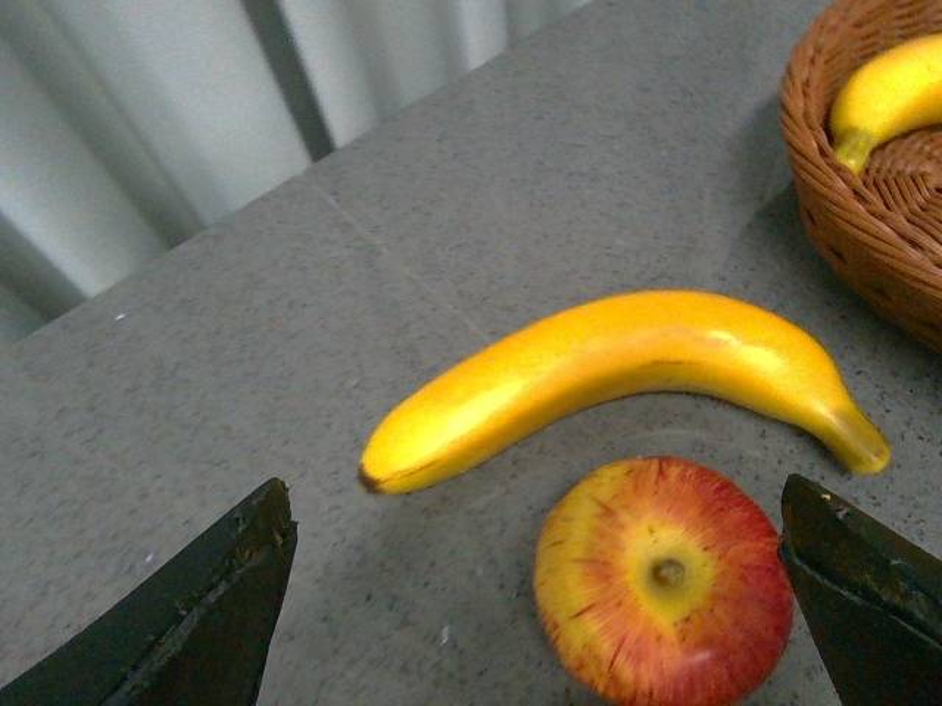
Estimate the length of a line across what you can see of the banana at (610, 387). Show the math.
Real size ≈ 16.0 cm
Endpoints: (410, 396), (841, 378)
Size in pixels = √((841 − 410)² + (396 − 378)²) = 431 px
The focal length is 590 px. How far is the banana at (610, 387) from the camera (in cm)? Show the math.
Depth = focal length × real size / size in pixels = 590 × 16.0 / 431 = 21.9 cm
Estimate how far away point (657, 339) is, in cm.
22.1
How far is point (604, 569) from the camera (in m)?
0.153
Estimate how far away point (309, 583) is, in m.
0.226
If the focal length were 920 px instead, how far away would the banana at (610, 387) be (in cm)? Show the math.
Depth = focal length × real size / size in pixels = 920 × 16.0 / 431 = 34.2 cm
